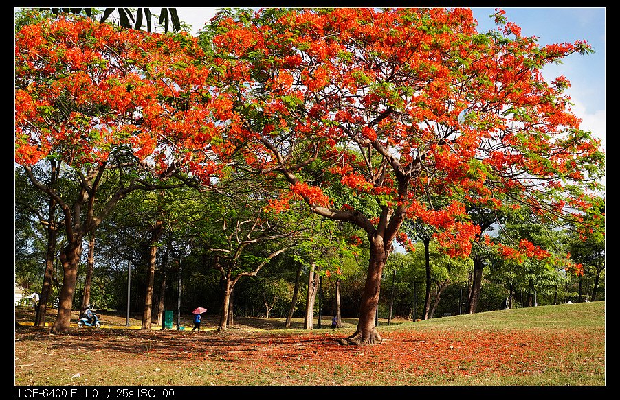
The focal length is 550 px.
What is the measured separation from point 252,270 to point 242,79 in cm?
1298

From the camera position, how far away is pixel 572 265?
37.7 ft

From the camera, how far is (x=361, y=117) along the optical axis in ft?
40.3

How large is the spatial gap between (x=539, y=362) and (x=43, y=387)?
8.66 meters

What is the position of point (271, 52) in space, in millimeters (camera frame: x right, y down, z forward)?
(-838, -3248, 12180)

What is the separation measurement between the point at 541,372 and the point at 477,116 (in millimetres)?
5144

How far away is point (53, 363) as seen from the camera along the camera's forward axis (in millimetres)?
10609

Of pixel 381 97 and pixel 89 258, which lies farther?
pixel 89 258

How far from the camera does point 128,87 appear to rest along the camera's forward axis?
43.4 feet

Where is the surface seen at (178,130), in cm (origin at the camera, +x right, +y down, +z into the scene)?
(-296, -158, 1246)

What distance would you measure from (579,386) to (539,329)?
678 centimetres

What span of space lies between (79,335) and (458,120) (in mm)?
12049

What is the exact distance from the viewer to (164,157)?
1337 cm

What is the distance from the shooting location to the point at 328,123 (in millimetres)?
11664

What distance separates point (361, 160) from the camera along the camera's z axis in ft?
50.1

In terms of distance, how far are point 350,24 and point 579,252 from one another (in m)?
29.4

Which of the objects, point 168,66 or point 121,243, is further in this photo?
point 121,243

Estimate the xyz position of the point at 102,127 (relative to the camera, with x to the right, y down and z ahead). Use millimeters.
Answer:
(-4725, -1640, 12594)

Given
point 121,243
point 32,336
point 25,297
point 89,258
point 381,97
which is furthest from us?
point 25,297

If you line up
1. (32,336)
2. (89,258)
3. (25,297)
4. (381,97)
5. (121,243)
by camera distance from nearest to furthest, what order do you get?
1. (381,97)
2. (32,336)
3. (89,258)
4. (121,243)
5. (25,297)

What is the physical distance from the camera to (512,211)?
44.7ft

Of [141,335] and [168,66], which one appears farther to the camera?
[141,335]

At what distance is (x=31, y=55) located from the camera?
501 inches
